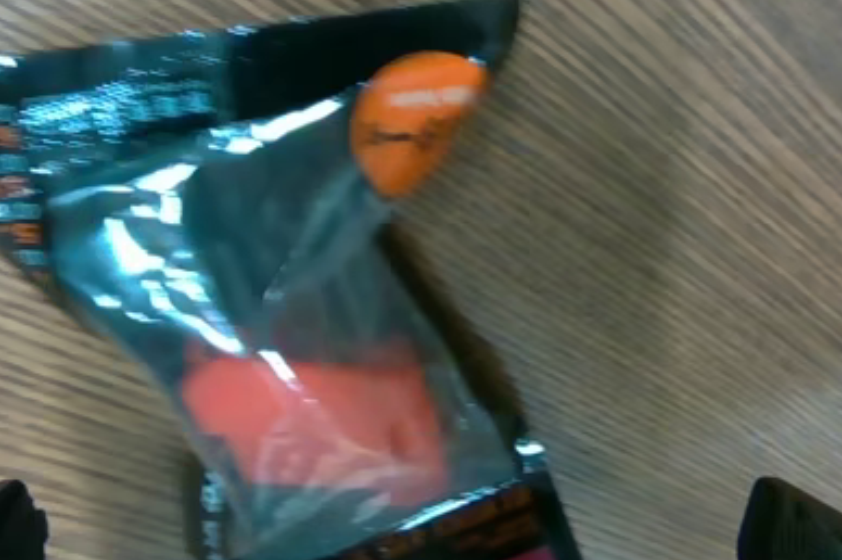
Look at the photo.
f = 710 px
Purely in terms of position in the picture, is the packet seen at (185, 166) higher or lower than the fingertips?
In the picture, the packet seen at (185, 166) appears higher than the fingertips.

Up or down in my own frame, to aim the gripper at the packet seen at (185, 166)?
Move up.

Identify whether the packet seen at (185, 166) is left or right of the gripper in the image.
For the packet seen at (185, 166), it's left.

